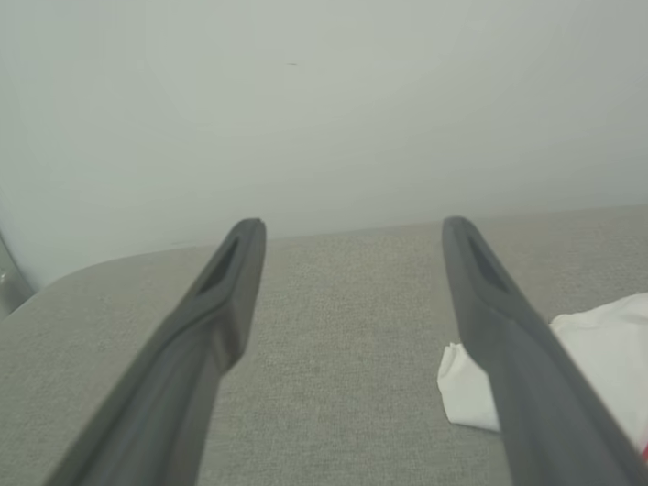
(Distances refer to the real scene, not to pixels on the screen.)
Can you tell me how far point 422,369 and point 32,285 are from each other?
80.8 centimetres

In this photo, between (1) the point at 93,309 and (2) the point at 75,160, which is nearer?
(1) the point at 93,309

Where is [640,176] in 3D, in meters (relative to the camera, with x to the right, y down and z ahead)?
(0.467, -0.097, 0.608)

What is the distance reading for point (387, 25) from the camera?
1.814ft

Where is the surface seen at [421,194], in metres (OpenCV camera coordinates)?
(0.147, -0.074, 0.665)

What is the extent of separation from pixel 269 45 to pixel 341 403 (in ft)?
1.573

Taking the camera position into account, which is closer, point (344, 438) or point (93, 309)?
point (344, 438)

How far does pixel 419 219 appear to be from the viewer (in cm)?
68.5

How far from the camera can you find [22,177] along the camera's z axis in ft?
2.417

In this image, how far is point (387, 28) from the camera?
1.822 feet

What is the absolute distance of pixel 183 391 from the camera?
0.238 ft

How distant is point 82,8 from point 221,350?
0.676 metres

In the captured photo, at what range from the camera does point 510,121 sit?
23.34 inches

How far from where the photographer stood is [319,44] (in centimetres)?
57.6

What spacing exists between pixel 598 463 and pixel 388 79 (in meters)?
0.593

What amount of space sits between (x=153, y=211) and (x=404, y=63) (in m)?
0.453

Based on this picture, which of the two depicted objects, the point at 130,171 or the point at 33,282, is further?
the point at 33,282

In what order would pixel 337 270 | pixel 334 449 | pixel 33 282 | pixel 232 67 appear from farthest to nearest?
pixel 33 282
pixel 232 67
pixel 337 270
pixel 334 449

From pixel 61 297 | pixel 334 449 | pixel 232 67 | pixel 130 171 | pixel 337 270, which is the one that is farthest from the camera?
pixel 130 171

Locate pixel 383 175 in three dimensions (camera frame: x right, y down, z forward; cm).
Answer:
(8.9, -10.1, 65.7)

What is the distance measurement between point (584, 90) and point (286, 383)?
0.543 metres

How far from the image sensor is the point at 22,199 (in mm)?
759

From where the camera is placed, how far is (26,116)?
0.681m
